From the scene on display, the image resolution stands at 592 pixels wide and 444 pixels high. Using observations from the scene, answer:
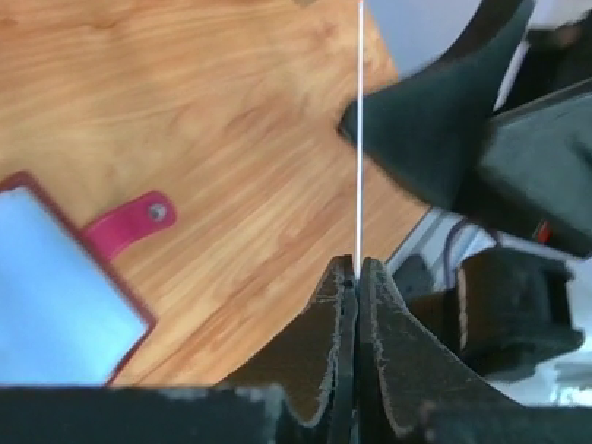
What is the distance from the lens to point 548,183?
0.566ft

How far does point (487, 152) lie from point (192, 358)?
0.254m

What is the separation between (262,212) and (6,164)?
0.575 ft

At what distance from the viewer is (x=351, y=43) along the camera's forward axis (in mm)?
614

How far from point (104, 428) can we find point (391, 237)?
546 millimetres

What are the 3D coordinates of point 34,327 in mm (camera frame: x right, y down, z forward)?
(-115, 47, 295)

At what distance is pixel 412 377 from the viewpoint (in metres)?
0.080

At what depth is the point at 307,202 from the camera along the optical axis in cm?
48.9

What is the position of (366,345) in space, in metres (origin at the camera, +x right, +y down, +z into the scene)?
(0.010, 0.018, 0.093)

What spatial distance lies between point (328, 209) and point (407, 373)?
428 millimetres

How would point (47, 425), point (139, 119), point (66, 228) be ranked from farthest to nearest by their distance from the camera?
point (139, 119) → point (66, 228) → point (47, 425)

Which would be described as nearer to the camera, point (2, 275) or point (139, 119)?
point (2, 275)

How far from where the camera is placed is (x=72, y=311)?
1.018ft

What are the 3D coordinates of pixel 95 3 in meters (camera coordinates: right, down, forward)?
(-0.117, -0.130, 0.382)

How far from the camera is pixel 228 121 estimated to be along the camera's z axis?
0.444m

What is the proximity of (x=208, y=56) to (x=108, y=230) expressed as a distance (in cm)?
16.2

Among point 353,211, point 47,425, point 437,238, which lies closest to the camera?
point 47,425

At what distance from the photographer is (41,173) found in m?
0.327

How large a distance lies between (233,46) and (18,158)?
0.202 metres

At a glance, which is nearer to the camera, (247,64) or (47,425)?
(47,425)

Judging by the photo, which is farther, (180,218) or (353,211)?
(353,211)

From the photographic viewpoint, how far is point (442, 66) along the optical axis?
0.227 m

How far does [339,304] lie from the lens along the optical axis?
11.1 centimetres
